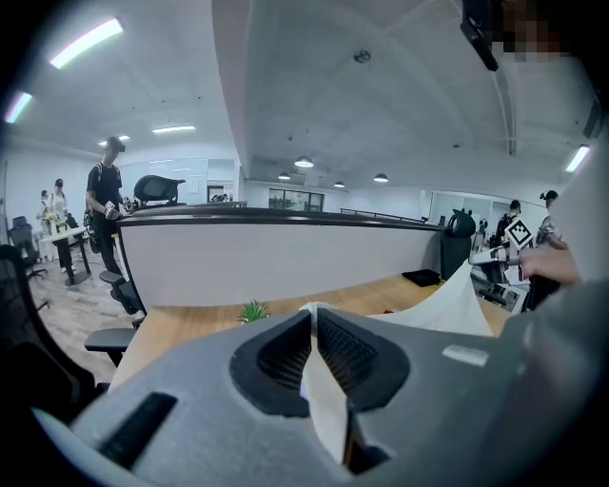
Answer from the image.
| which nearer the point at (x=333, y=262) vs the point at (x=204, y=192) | The point at (x=333, y=262). |
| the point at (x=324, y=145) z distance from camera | 4.9 m. |
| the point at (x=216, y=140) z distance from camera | 3.5 m. |
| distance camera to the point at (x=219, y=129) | 3.4 m. |
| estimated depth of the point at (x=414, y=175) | 4.5 m. |
